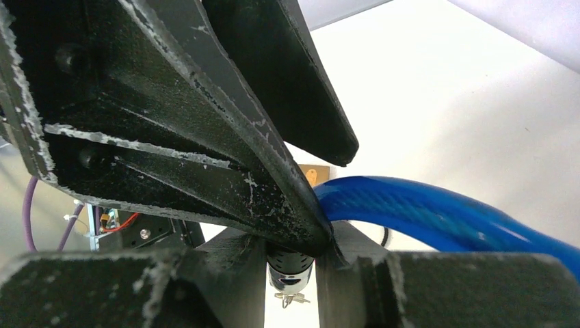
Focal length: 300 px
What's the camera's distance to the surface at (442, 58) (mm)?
~582 mm
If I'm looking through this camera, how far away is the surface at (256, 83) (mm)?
~119 mm
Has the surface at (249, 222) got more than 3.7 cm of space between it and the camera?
yes
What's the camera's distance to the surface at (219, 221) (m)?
~0.089 m
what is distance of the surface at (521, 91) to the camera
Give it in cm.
~51.2 cm
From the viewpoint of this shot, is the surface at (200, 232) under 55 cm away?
yes
